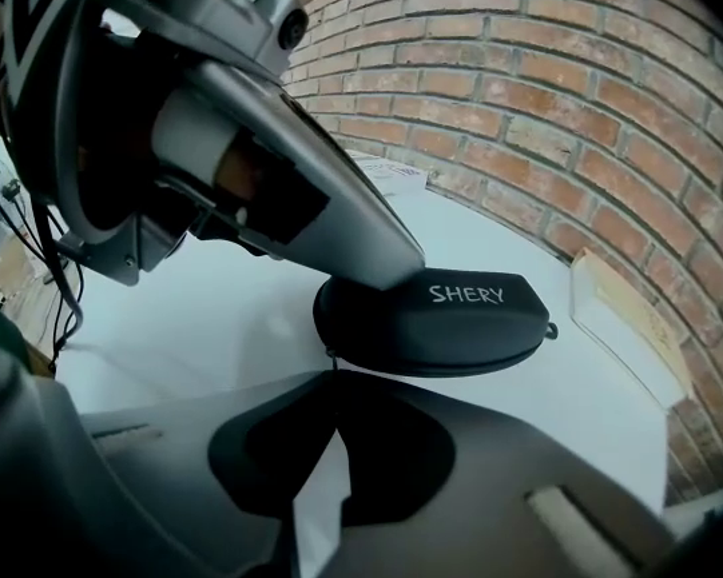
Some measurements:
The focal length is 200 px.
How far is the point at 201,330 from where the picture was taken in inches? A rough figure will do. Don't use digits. Five inches
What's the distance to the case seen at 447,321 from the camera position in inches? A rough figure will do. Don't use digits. Four inches
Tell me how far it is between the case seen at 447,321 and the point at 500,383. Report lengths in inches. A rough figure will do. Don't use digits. Three inches
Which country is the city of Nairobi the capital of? Nairobi is the capital of Kenya.
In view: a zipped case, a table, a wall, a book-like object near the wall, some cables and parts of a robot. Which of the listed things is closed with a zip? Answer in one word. Case
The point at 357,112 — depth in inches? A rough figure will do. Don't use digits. Sixteen inches
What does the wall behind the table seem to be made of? The wall seems to be made of bricks with mortar between them.
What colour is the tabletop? White or pale blue-white
